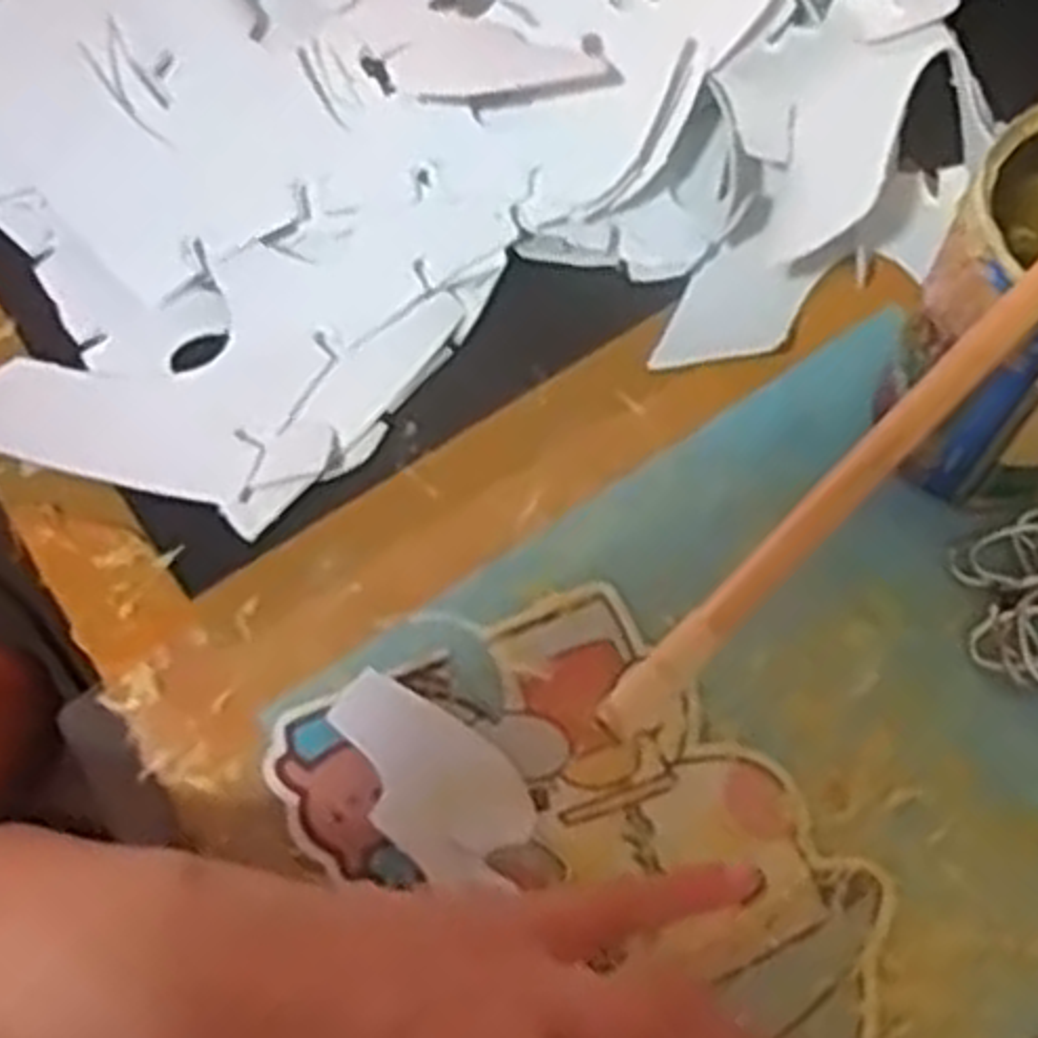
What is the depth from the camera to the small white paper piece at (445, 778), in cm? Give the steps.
Edge pixels: (335, 700), (515, 886)
Real span parallel to the image plane ≈ 7.1 cm
Apparent span = √((515 − 335)² + (886 − 700)²) = 259 px
Focal length ≈ 1390 px
Depth = focal length × real span / apparent span = 1390 × 7.1 / 259 = 38.1 cm
